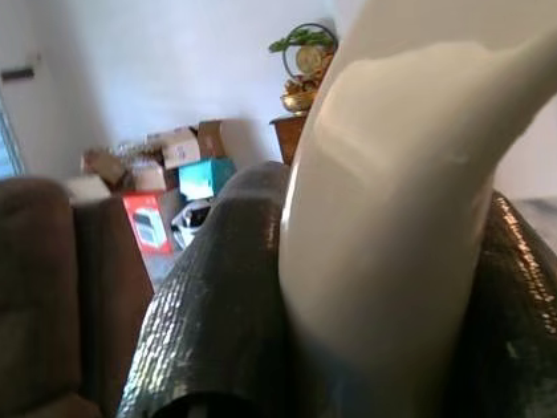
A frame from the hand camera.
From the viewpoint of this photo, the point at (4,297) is 35.8 in away.
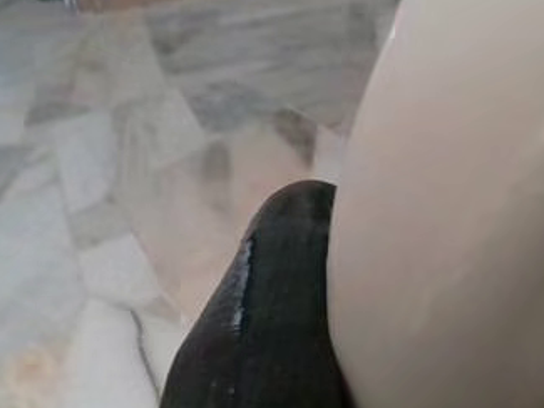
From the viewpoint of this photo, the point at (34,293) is 44.1 in away.
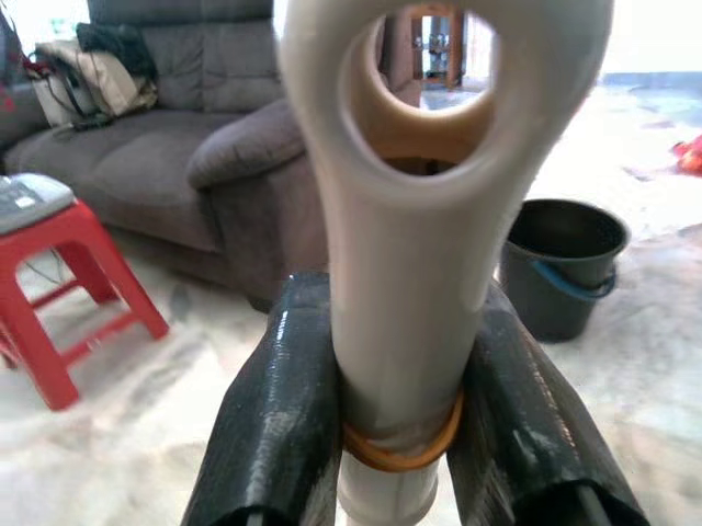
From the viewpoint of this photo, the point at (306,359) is 2.5 in away.
